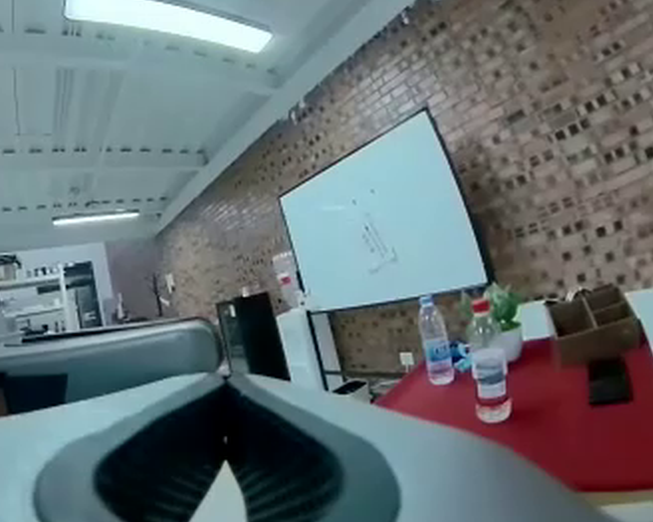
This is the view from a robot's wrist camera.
The blue-labelled bottle at 440,339 vs the spot at 221,50, which is nearer the lens? blue-labelled bottle at 440,339
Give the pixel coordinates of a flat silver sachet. Not visible.
